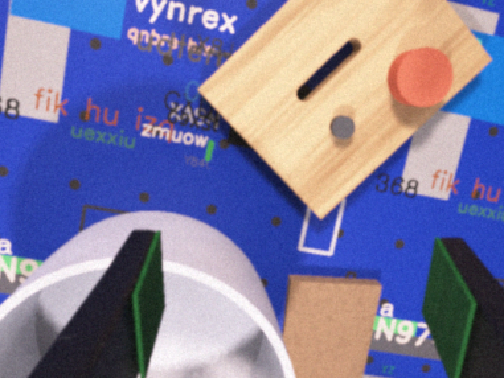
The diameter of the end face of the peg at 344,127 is 0.9 cm.
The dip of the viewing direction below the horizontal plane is 79°.
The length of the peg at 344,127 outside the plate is 0.6 cm.
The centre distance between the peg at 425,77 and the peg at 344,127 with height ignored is 3.6 cm.
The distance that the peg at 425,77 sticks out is 1.3 cm.
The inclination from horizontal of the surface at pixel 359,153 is 0°.
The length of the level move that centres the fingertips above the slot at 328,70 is 6.2 cm.
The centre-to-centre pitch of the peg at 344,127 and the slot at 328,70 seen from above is 2.4 cm.
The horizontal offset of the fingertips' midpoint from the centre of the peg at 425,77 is 8.2 cm.
